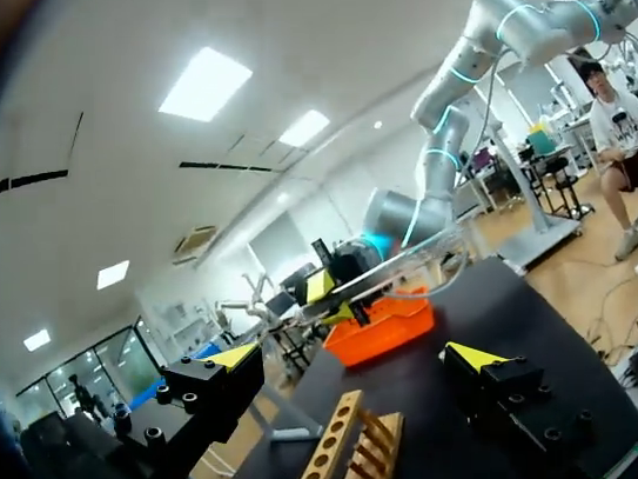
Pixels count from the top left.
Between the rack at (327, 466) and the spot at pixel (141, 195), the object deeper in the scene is the spot at pixel (141, 195).
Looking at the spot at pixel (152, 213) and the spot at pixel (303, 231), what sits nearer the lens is the spot at pixel (152, 213).
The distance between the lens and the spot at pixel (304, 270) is 605 centimeters.
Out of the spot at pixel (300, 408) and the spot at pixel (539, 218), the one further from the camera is the spot at pixel (539, 218).
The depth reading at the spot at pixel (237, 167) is 309 centimeters.
